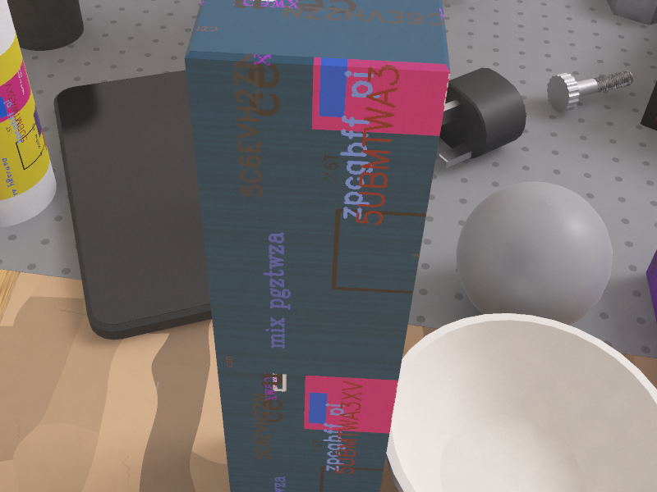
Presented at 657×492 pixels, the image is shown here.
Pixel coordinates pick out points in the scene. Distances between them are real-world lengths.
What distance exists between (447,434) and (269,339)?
131mm

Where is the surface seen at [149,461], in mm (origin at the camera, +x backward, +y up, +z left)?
(-274, -72, 60)

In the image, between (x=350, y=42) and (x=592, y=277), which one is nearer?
(x=350, y=42)

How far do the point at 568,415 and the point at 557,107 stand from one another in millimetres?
191

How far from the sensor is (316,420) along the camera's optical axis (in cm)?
18.9

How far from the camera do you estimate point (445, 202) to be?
0.369m

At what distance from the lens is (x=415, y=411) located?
273 millimetres

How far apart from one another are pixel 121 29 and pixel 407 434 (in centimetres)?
30.2

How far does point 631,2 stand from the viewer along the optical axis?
0.480 meters

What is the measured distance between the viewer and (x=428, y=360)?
0.275 meters

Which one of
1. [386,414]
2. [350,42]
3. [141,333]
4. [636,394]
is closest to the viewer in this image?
[350,42]

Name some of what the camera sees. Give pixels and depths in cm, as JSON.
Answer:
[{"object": "plug", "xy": [480, 116], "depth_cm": 36.7}, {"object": "bolt", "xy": [571, 89], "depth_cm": 40.5}]

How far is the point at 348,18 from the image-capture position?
0.421 feet

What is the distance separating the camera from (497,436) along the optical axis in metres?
0.280

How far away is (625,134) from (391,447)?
24.0cm

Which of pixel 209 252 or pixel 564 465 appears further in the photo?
pixel 564 465

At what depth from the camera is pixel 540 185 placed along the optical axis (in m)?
0.296

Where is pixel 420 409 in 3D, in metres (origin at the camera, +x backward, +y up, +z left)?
(-0.275, -0.055, -0.031)
